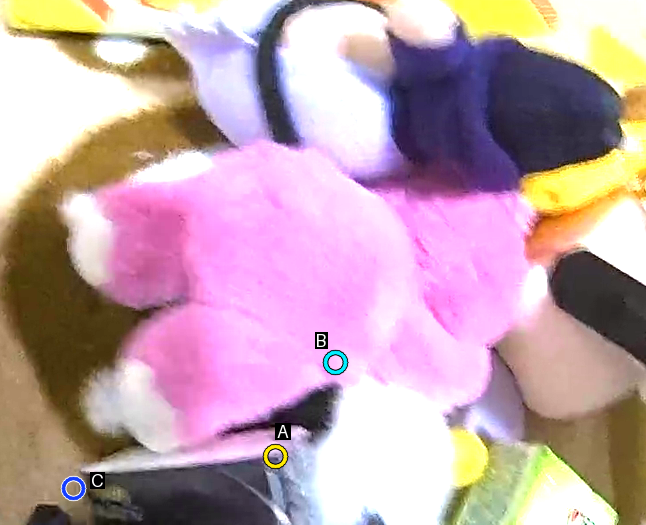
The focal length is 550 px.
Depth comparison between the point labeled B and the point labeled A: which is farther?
The point labeled B, it's more distant.
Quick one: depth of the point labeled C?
I'd say 10.9 cm.
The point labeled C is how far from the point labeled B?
roughly 6.7 cm
